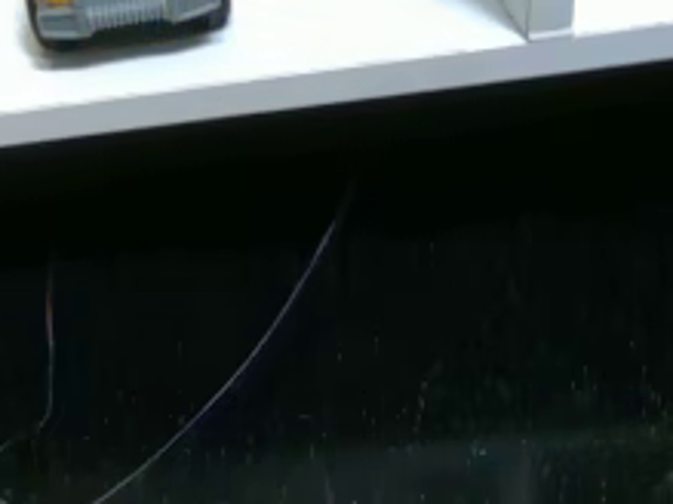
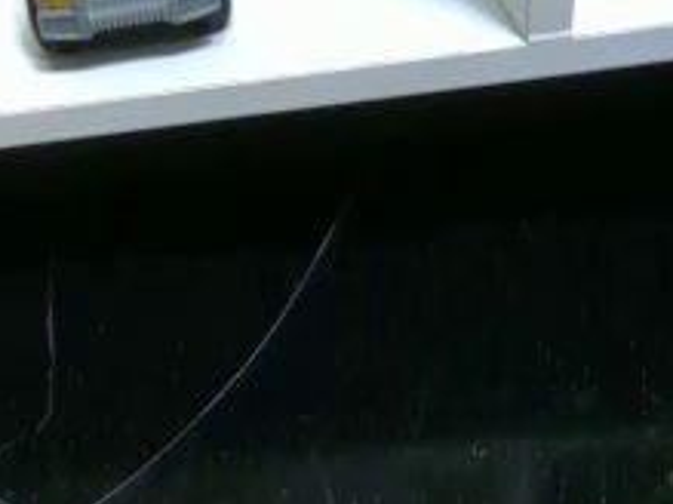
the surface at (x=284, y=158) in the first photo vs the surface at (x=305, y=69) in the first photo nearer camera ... The surface at (x=305, y=69) in the first photo.
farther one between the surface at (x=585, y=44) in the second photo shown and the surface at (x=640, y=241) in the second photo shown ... The surface at (x=640, y=241) in the second photo shown.
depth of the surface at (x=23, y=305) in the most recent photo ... 14.1 in.
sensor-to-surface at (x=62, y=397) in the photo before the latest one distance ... 12.5 in.
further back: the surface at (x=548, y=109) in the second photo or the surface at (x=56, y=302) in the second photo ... The surface at (x=548, y=109) in the second photo.
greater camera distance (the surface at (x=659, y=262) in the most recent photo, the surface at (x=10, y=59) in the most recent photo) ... The surface at (x=659, y=262) in the most recent photo.
